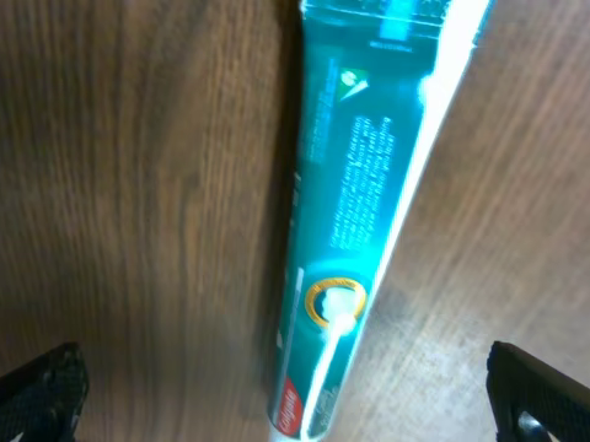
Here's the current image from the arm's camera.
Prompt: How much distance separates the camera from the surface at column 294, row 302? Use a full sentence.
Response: From the viewpoint of this photo, the surface at column 294, row 302 is 4 in away.

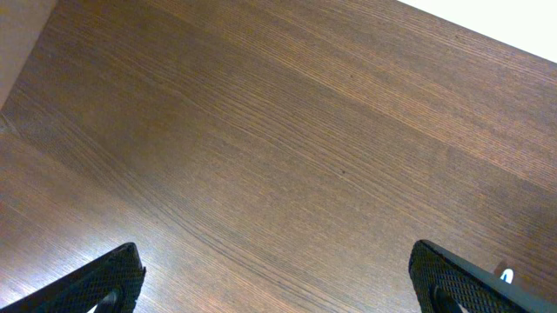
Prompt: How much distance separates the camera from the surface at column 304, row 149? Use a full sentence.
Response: From the viewpoint of this photo, the surface at column 304, row 149 is 15 in away.

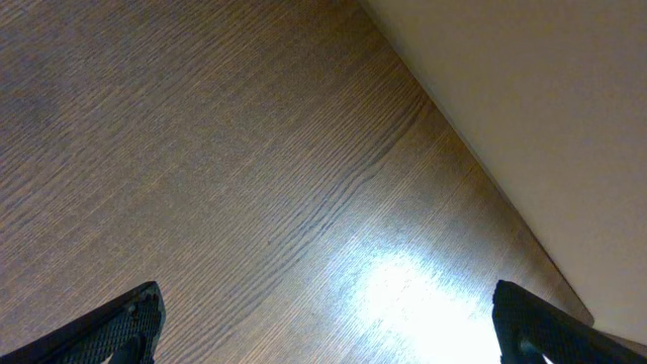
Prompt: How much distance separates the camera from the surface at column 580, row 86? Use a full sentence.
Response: From the viewpoint of this photo, the surface at column 580, row 86 is 9 in away.

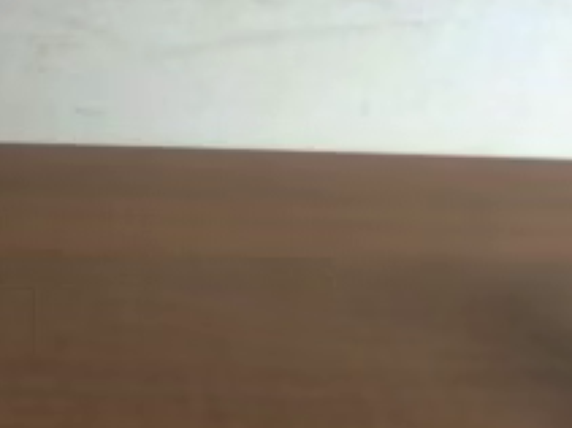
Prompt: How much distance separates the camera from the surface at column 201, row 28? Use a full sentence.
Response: From the viewpoint of this photo, the surface at column 201, row 28 is 23 in away.

